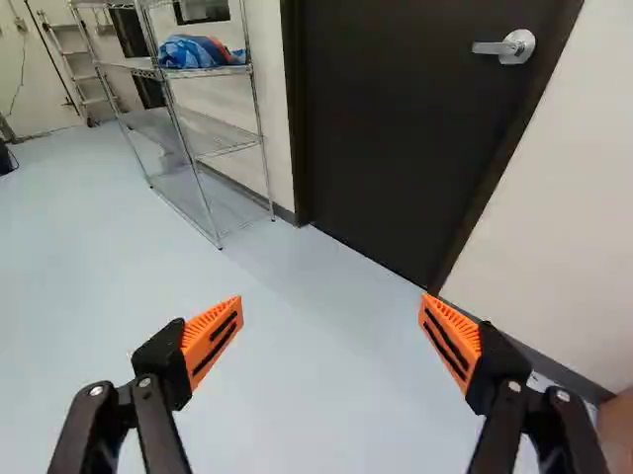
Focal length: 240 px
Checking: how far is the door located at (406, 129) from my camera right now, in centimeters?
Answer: 81.4 cm.
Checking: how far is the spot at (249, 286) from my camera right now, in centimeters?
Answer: 111.2 cm.
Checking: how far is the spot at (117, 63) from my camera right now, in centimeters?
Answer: 111.7 cm.
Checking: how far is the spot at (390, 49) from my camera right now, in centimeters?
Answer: 72.5 cm.
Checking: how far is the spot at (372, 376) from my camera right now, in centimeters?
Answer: 83.2 cm.
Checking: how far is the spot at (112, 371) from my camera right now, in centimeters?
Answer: 81.8 cm.
